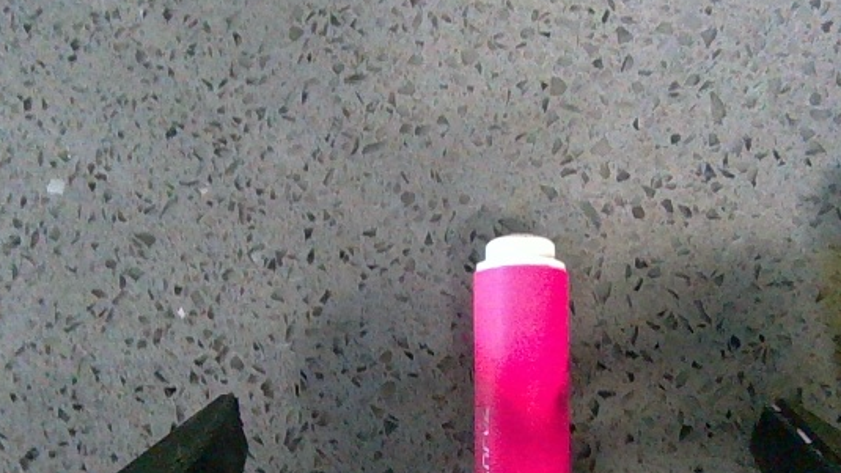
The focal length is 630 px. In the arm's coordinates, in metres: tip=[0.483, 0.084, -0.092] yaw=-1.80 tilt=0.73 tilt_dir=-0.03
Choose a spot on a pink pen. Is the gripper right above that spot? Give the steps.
Pink pen: at (521, 283)
Where the gripper would land: (488, 416)
Error right in the picture ≈ 0.006 m
Error up in the picture ≈ 0.021 m
Picture right, in the arm's axes = (cos(yaw), sin(yaw)) = (cos(-1.80), sin(-1.80)) = (-0.227, -0.974)
Picture up, in the arm's axes = (-sin(yaw), cos(yaw)) = (0.974, -0.227)
Move = error right · picture right + error up · picture up = 0.006 · (-0.227, -0.974) + 0.021 · (0.974, -0.227) = (0.019, -0.011) m
Target = tip + move = (0.483, 0.084) + (0.019, -0.011) = (0.502, 0.073) m
Length of the move = √(0.019² + (-0.011)²) = 0.022 m
Lined up (within 0.02 m)? 0.022 ≥ 0.02, so no
